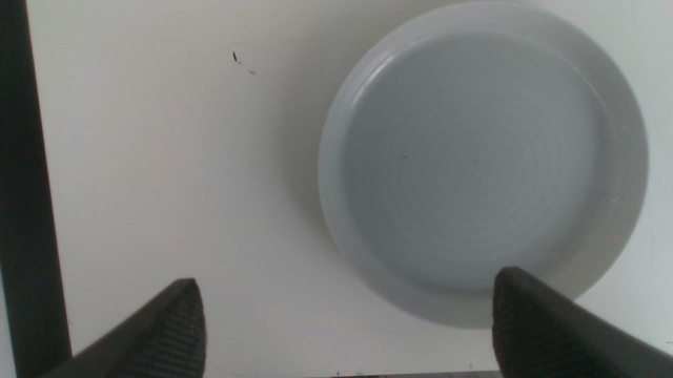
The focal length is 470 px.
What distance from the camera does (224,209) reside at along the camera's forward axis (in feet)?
0.920

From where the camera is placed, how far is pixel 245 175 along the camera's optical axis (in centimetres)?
27.9

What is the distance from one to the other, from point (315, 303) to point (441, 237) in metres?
0.084

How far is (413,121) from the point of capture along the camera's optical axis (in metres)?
0.270

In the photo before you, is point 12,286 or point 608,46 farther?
point 12,286

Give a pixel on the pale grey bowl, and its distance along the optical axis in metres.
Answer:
(484,158), 0.272 metres

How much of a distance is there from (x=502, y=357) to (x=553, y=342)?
0.026m

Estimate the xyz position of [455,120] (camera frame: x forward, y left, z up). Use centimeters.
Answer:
(27.0, -6.5, 4.0)

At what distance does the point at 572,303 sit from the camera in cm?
9.7

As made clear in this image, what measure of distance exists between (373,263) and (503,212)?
80mm

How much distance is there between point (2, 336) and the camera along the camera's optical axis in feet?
0.963

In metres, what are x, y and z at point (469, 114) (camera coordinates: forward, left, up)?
(0.270, -0.072, 0.043)

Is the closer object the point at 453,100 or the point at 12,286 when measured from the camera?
the point at 453,100

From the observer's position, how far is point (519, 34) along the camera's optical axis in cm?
26.1

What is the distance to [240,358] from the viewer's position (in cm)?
28.9

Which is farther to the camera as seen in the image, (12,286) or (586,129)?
(12,286)

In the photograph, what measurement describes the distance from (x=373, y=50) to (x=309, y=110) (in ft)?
0.163

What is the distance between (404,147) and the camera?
27.1cm
